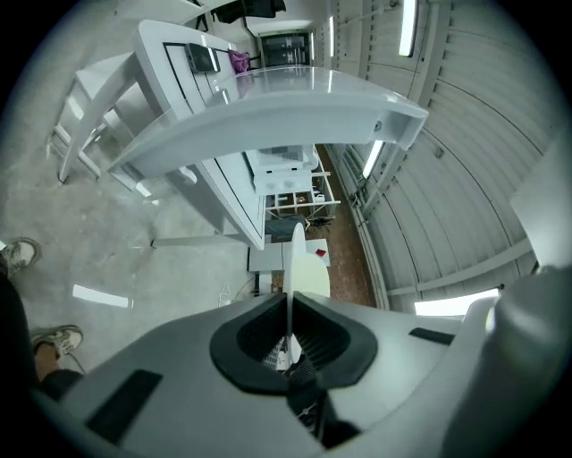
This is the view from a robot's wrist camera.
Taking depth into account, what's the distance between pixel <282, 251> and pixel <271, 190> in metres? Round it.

~2.0 m.

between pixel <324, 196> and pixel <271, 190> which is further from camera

Pixel <324, 196>.

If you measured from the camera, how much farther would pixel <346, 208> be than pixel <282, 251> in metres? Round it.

~1.1 m.

